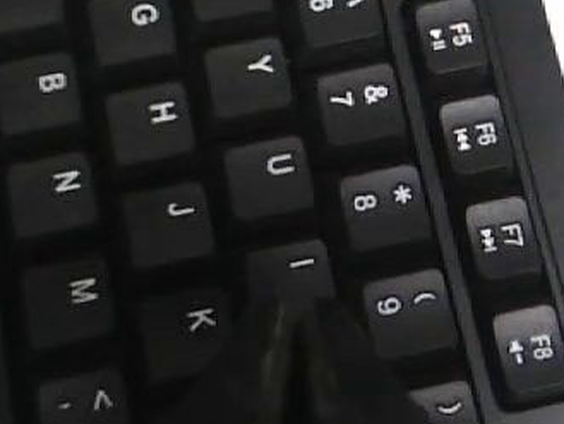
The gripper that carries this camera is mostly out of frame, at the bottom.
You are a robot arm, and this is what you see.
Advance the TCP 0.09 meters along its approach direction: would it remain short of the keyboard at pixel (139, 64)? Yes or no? No
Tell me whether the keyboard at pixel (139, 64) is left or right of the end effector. Left, no doubt.
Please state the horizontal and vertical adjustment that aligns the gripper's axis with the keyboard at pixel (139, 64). It's 0.028 meters left and 0.037 meters up.
